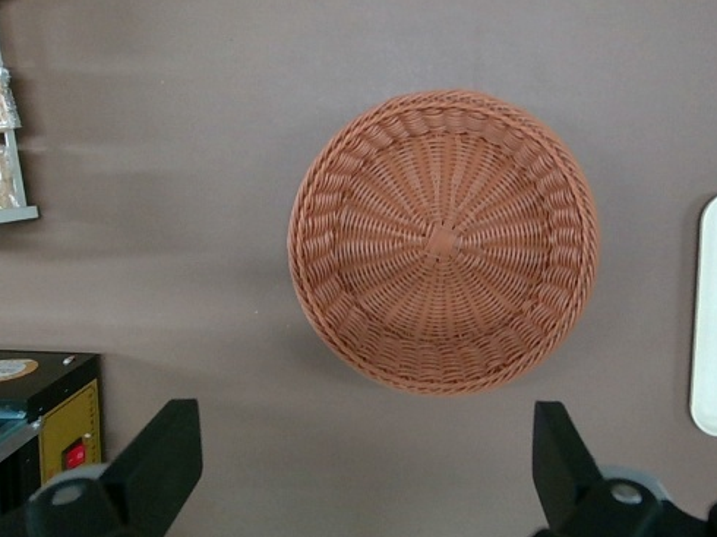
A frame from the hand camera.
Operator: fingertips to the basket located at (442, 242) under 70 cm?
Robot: yep
